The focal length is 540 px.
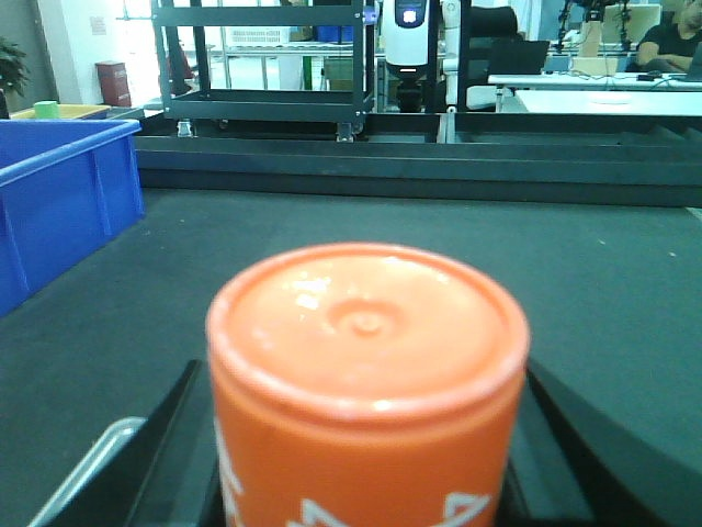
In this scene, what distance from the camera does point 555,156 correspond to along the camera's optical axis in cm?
122.0

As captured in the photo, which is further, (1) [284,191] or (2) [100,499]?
(1) [284,191]

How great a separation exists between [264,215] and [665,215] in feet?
2.374

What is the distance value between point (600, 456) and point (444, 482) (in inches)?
1.08

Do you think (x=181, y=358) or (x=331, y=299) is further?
(x=181, y=358)

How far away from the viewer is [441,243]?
0.898 metres

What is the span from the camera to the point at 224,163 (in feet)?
3.768

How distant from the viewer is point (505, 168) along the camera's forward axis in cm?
104.9

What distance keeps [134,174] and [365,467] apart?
994 mm

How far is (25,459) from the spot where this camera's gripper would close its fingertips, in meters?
0.477

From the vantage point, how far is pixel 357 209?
1.048 meters

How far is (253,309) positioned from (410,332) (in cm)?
2.6

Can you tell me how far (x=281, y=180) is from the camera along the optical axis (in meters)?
1.139

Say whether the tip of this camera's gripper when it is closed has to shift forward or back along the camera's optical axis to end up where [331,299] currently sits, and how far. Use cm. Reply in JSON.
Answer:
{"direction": "back", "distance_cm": 2.7}

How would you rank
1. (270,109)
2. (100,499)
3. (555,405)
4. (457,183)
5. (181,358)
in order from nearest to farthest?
1. (100,499)
2. (555,405)
3. (181,358)
4. (457,183)
5. (270,109)

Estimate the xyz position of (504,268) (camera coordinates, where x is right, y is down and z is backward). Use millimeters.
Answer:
(224, 34, -807)

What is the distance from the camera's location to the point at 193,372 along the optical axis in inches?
6.09

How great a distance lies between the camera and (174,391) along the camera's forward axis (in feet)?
0.350

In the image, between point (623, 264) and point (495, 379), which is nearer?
point (495, 379)

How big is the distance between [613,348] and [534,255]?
0.830 feet

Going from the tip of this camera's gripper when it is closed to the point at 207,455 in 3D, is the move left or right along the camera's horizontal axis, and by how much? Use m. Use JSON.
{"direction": "left", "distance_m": 0.029}

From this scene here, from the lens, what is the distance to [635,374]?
1.871 feet

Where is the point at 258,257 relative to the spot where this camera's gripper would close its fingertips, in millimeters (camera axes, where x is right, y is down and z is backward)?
(-147, -12, -732)

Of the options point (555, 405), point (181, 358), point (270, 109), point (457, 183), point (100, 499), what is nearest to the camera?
point (100, 499)

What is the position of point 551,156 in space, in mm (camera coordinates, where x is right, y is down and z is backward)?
(444, -199, -1224)

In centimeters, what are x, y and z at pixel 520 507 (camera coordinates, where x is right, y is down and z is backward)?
(3.3, 5.2, -10.9)

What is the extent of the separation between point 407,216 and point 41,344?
61.5 cm
